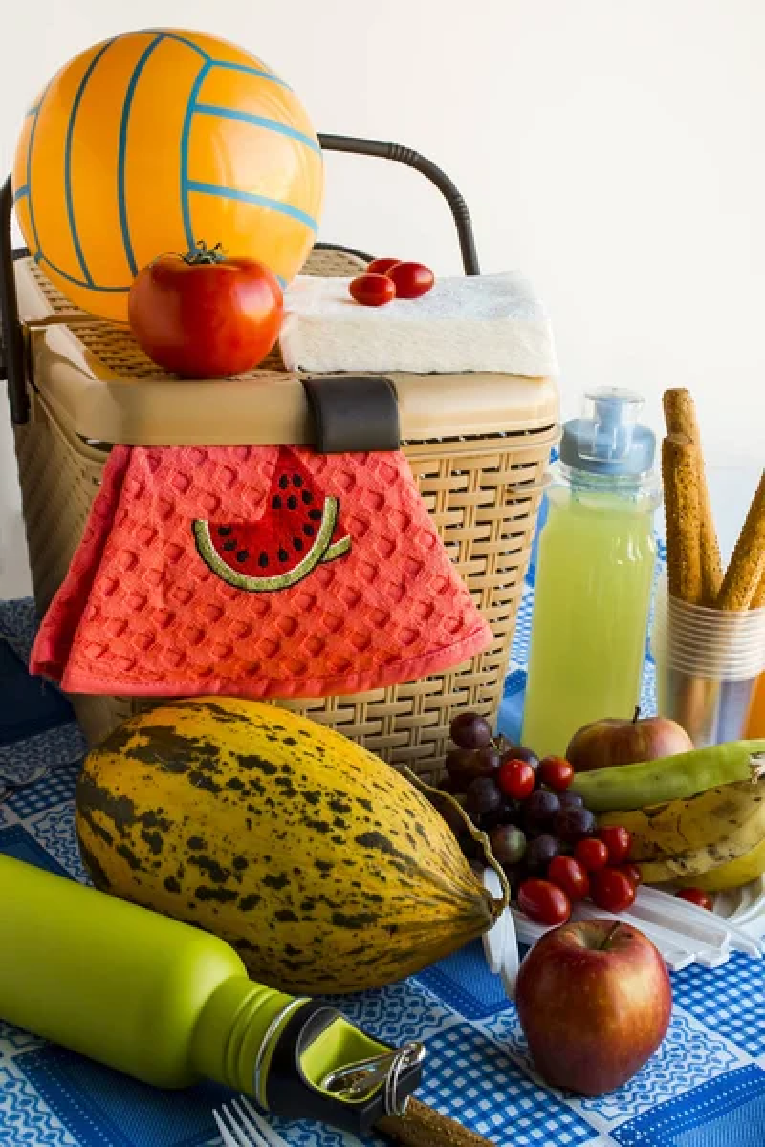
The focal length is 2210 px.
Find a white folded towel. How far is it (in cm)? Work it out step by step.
Position in the image: (419, 329)
Edge pixels: (282, 327), (551, 331)
Apparent size = √((551 - 282)² + (331 - 327)²) = 269 px
Physical size ≈ 15.0 cm
Distance from the camera = focal length · physical size / apparent size = 2210 · 15.0 / 269 = 123.2 cm
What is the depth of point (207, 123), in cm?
119.8
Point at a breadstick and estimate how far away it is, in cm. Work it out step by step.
Position in the image: (708, 532)
Edge pixels: (677, 389), (714, 603)
Apparent size = √((714 - 677)² + (603 - 389)²) = 217 px
Physical size ≈ 12.6 cm
Distance from the camera = focal length · physical size / apparent size = 2210 · 12.6 / 217 = 128.3 cm
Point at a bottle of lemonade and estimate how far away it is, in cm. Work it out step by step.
Position in the image: (591, 572)
Edge pixels: (565, 752), (618, 392)
Apparent size = √((618 - 565)² + (752 - 392)²) = 364 px
Physical size ≈ 21.5 cm
Distance from the camera = focal length · physical size / apparent size = 2210 · 21.5 / 364 = 130.5 cm
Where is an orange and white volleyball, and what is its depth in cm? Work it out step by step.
Position in the image: (163, 163)
Edge pixels: (14, 194), (316, 136)
Apparent size = √((316 - 14)² + (194 - 136)²) = 308 px
Physical size ≈ 16.9 cm
Distance from the camera = focal length · physical size / apparent size = 2210 · 16.9 / 308 = 121.3 cm
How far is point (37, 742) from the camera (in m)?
1.323
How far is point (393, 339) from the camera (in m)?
1.216
